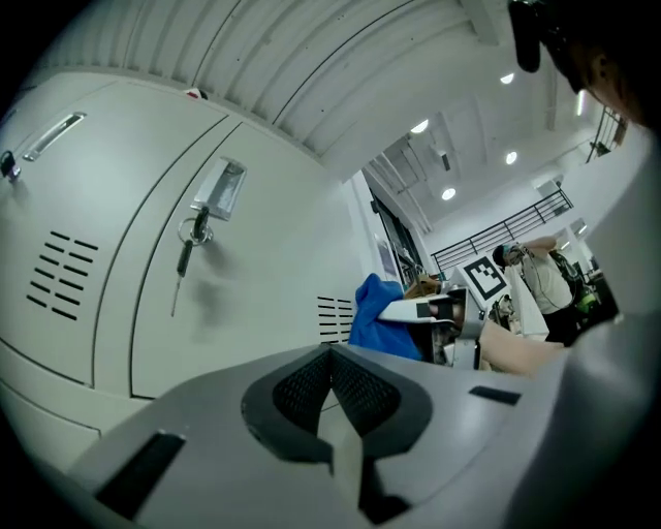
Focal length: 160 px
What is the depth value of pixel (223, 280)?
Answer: 12.4 centimetres
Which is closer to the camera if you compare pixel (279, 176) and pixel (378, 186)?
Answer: pixel (279, 176)
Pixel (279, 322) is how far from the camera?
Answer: 14.7 centimetres
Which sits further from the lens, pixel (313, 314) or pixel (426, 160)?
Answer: pixel (426, 160)
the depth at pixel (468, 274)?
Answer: 16.5 centimetres
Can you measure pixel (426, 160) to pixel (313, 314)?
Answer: 534.3 centimetres
